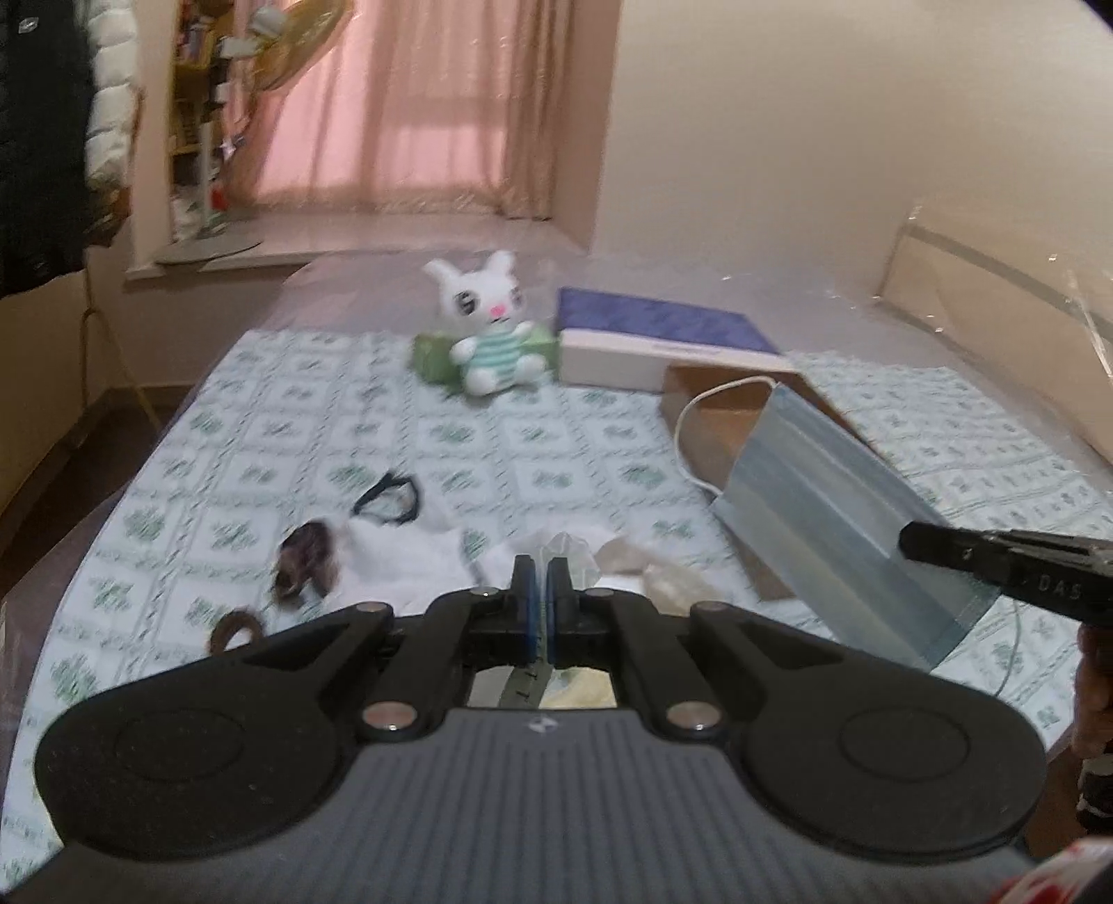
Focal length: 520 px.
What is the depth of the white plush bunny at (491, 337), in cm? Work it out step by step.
Real size ~ 15.4 cm
Opposite edges: (471, 271), (506, 387)
Size in the image = sqrt((506 - 471)**2 + (387 - 271)**2) = 121 px
Depth = focal length * real size / size in the image = 520 * 15.4 / 121 = 66.2 cm
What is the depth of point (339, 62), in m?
1.567
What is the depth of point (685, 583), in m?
0.374
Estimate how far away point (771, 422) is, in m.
0.286
